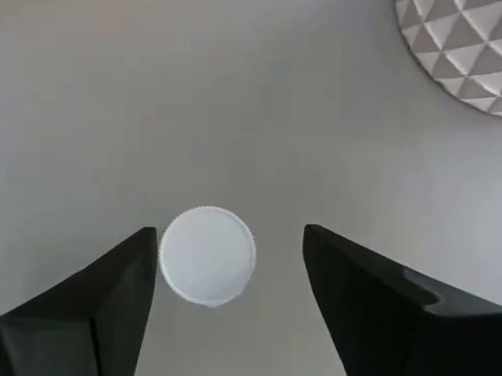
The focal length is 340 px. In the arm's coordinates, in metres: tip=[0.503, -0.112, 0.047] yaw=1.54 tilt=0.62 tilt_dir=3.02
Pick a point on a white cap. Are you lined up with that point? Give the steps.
White cap: at (207, 256)
Spot straight below the gripper: (238, 243)
Offset right in the image ≈ -0.012 m
Offset up in the image ≈ -0.005 m
Image right, in the arm's axes = (cos(yaw), sin(yaw)) = (cos(1.54), sin(1.54)) = (0.031, 1.000)
Image up, in the arm's axes = (-sin(yaw), cos(yaw)) = (-1.000, 0.031)
Move = offset right × image right + offset up × image up = -0.012 × (0.031, 1.000) + (-0.005) × (-1.000, 0.031) = (0.005, -0.012) m
Target = tip + move = (0.503, -0.112) + (0.005, -0.012) = (0.508, -0.124) m
Length of the move = √(0.005² + (-0.012)²) = 0.013 m
Lined up (within 0.02 m)? 0.013 < 0.02, so yes
